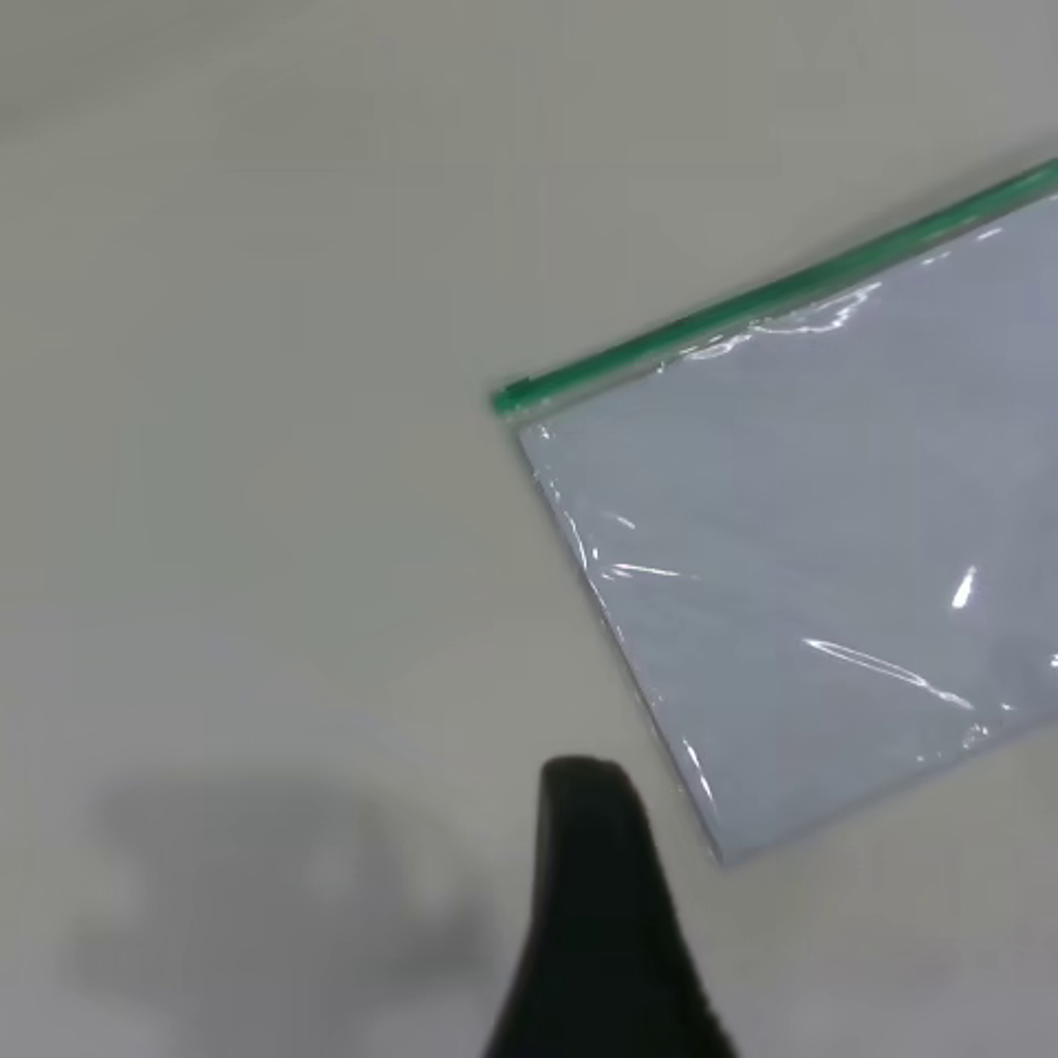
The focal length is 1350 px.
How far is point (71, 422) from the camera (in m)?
0.629
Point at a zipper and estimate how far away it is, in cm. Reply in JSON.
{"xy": [746, 307], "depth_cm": 64.1}
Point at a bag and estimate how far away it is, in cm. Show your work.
Location: (814, 574)
Edge pixels: (774, 281), (970, 754)
Size in pixels = √((970 − 774)² + (754 − 281)²) = 512 px
Physical size ≈ 23.4 cm
Depth = focal length × physical size / size in pixels = 1350 × 23.4 / 512 = 61.7 cm
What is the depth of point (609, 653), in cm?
61.3
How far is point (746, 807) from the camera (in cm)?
60.0
